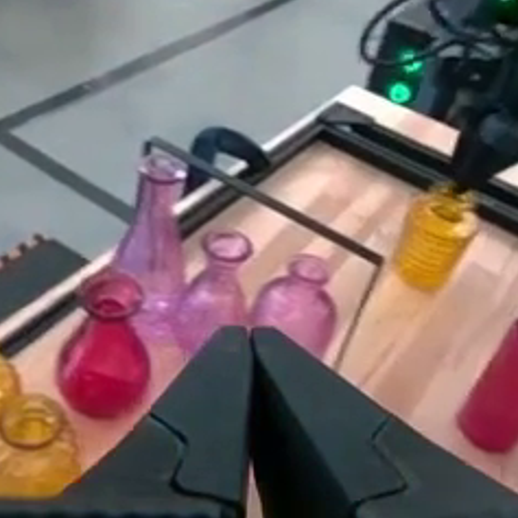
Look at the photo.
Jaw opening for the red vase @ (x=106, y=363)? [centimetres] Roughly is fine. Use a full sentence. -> The red vase @ (x=106, y=363) has a width of 5 cm.
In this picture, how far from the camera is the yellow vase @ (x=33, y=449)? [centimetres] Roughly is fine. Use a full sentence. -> From the lens, the yellow vase @ (x=33, y=449) is about 37 cm away.
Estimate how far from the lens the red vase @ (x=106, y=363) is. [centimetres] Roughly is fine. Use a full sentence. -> The distance between the lens and the red vase @ (x=106, y=363) is 48 cm.
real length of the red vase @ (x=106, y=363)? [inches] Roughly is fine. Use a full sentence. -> The longest visible dimension of the red vase @ (x=106, y=363) is 4 in.
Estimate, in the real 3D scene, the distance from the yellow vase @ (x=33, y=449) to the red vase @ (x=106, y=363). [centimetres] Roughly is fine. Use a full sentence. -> The real-world distance between the yellow vase @ (x=33, y=449) and the red vase @ (x=106, y=363) is approximately 11 cm.
